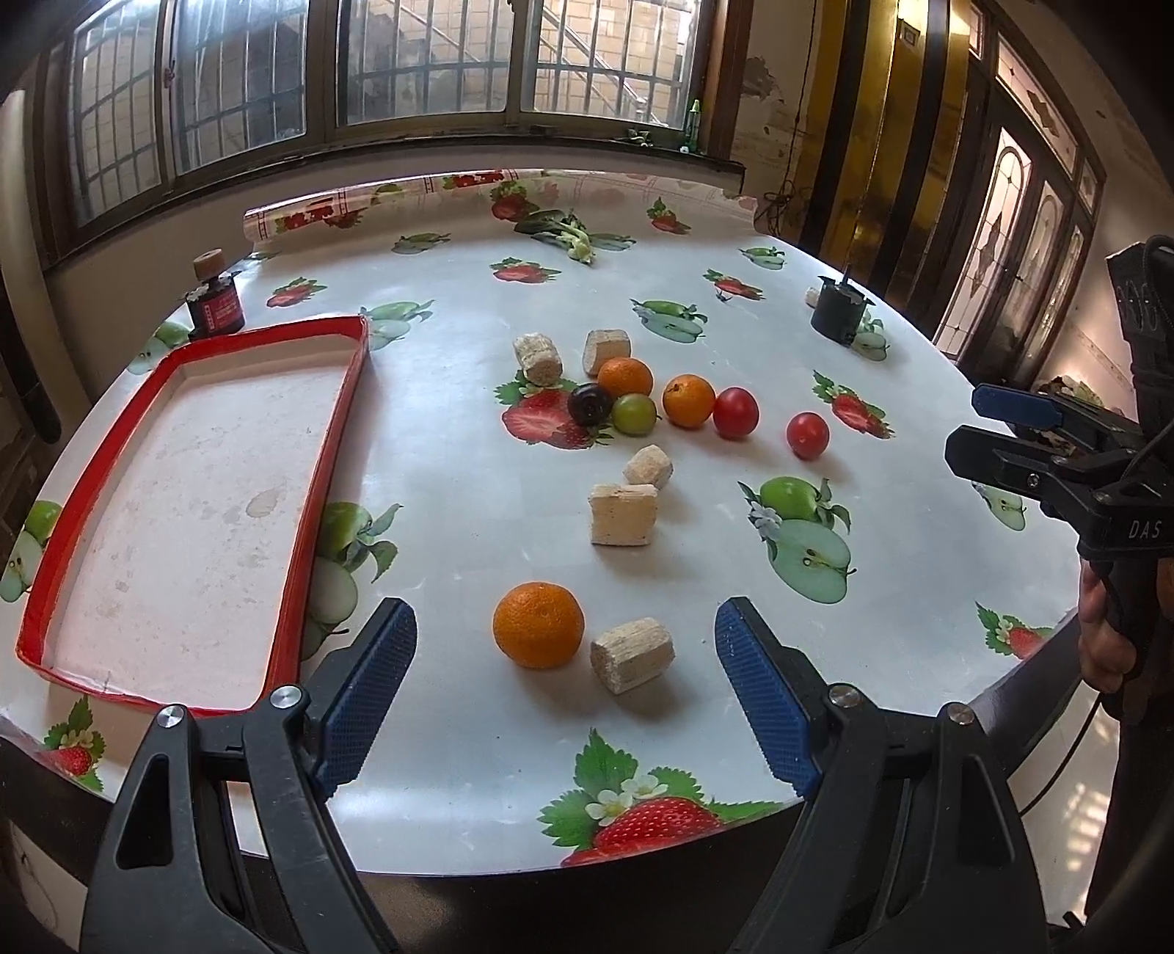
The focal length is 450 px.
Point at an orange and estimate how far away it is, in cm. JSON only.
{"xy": [536, 617], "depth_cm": 16.3}
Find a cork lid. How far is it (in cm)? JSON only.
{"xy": [210, 263], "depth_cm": 30.1}
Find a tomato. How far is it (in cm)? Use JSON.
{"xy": [808, 432], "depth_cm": 27.2}
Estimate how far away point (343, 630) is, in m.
0.18
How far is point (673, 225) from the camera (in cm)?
68.4
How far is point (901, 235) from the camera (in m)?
1.04
